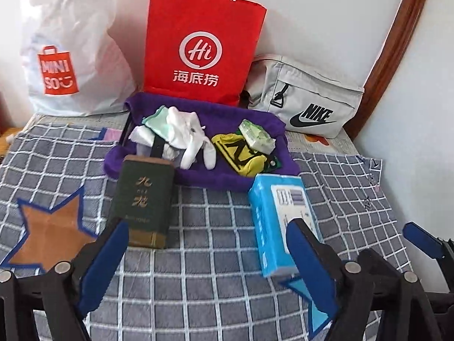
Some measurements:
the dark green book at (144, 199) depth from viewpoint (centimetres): 29
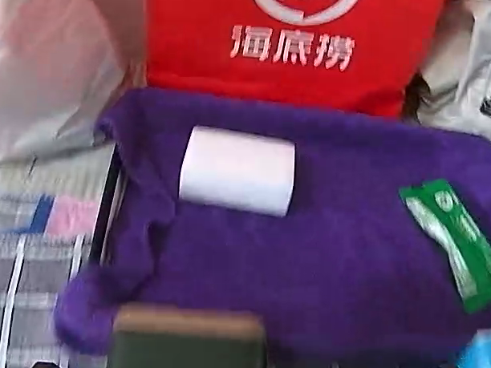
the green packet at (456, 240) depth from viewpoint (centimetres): 38
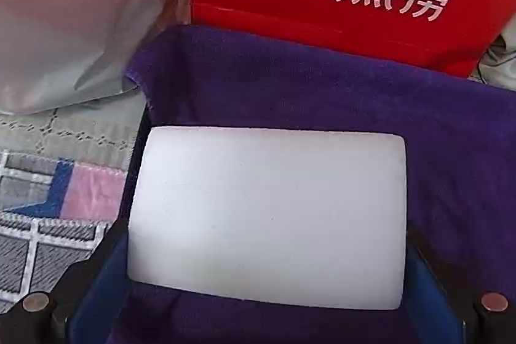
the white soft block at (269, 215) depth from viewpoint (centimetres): 10
